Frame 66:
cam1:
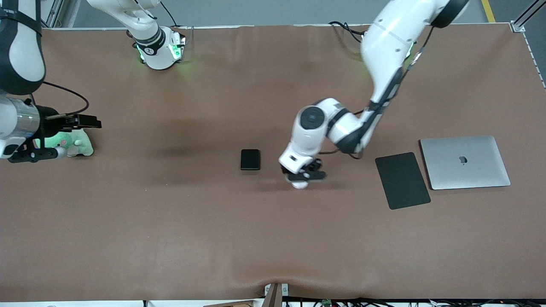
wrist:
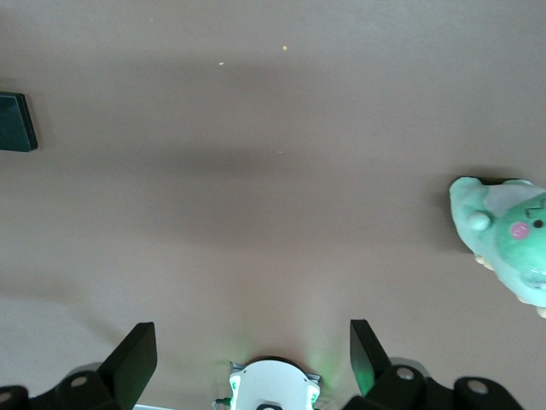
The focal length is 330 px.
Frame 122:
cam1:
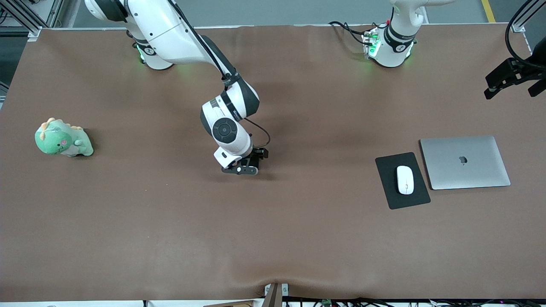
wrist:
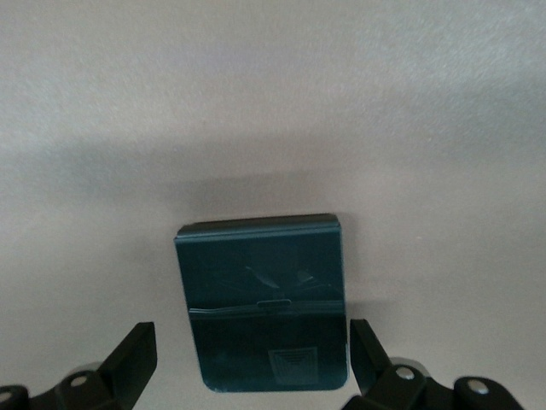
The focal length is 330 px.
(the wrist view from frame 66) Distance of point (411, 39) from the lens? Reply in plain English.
The camera is separated from point (411, 39) by 0.385 m.
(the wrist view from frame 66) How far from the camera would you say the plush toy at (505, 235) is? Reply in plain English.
The camera sees the plush toy at (505, 235) at a depth of 0.342 m.
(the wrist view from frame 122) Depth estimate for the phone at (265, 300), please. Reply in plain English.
The distance between the lens and the phone at (265, 300) is 0.142 m.
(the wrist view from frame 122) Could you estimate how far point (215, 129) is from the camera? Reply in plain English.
From the lens, point (215, 129) is about 0.142 m away.
